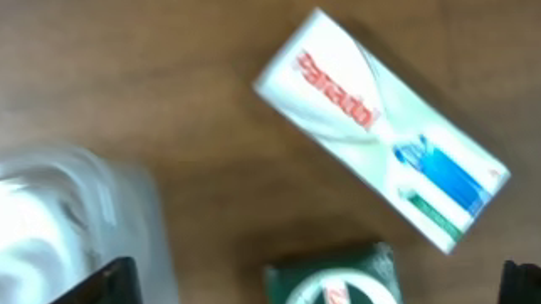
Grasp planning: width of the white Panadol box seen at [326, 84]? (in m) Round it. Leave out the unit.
0.05
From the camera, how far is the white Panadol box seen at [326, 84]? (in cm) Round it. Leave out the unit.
26
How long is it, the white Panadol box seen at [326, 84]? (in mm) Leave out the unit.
121
